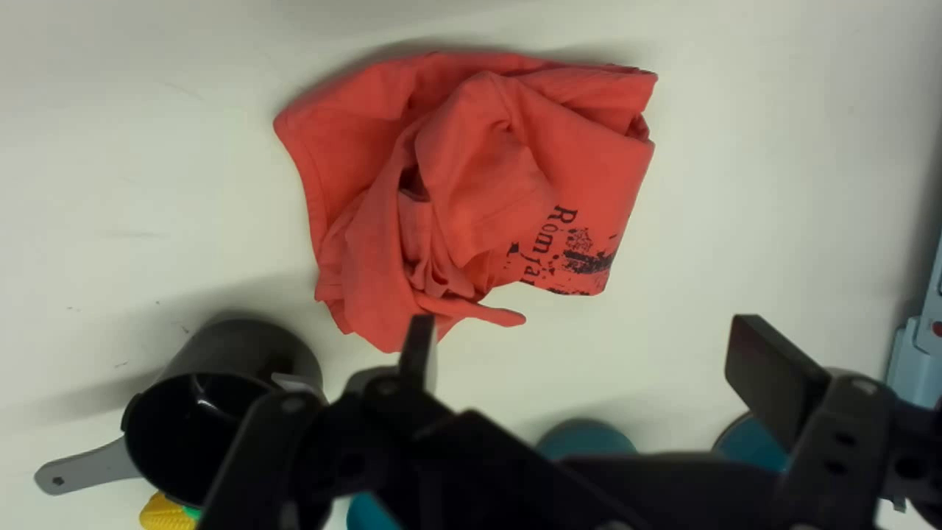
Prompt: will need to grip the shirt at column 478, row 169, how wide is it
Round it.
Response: Roughly 24 cm.

